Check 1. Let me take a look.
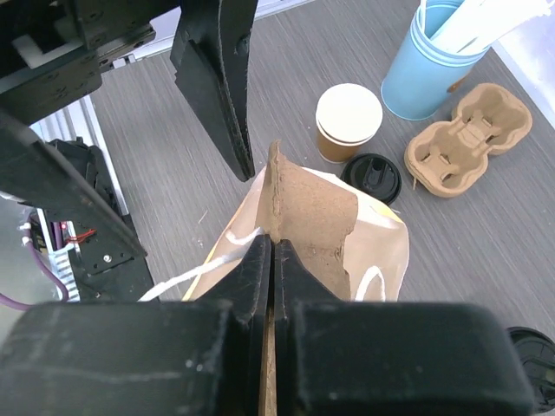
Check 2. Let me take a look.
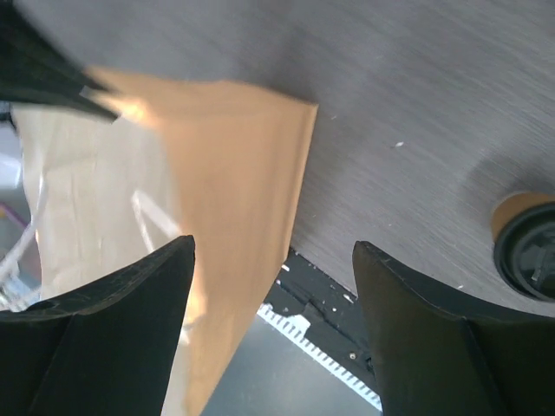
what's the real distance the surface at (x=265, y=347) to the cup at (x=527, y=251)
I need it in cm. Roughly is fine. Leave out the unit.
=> 39
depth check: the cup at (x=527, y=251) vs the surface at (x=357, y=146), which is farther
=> surface at (x=357, y=146)
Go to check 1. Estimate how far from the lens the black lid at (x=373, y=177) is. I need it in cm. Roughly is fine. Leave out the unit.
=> 50
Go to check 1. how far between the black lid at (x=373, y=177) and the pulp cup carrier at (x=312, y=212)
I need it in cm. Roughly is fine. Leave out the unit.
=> 36
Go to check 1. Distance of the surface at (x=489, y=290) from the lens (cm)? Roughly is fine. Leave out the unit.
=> 49
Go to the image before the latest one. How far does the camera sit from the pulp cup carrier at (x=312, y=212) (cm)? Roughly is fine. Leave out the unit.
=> 16
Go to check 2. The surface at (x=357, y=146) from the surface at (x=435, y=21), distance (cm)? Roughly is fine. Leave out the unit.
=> 14
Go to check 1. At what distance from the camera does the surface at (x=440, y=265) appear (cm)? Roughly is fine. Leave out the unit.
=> 50
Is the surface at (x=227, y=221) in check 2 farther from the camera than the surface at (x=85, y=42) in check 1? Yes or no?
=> Yes.
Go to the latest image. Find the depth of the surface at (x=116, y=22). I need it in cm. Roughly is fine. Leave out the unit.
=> 46
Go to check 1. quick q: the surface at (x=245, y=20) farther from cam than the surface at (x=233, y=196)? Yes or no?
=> No.
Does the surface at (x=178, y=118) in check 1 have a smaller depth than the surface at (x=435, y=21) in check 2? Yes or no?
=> No.
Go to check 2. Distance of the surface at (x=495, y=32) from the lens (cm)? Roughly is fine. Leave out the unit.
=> 32
